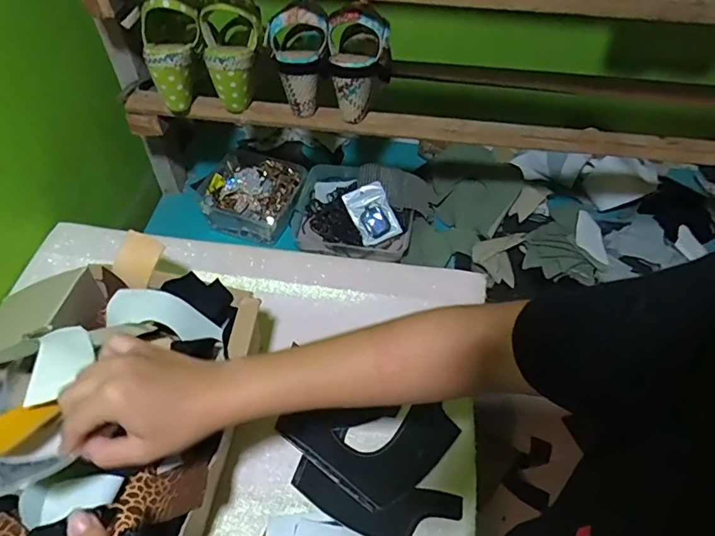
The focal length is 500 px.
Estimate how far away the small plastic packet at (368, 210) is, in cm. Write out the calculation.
Edge pixels: (360, 187), (385, 241)
Real span ~ 10.0 cm
Apparent span = sqrt((385 - 360)**2 + (241 - 187)**2) = 60 px
Depth = focal length * real span / apparent span = 500 * 10.0 / 60 = 83.3 cm
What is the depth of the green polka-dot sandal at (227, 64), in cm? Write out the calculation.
Edge pixels: (227, 3), (238, 114)
Real span ~ 15.2 cm
Apparent span = sqrt((238 - 227)**2 + (114 - 3)**2) = 112 px
Depth = focal length * real span / apparent span = 500 * 15.2 / 112 = 67.9 cm
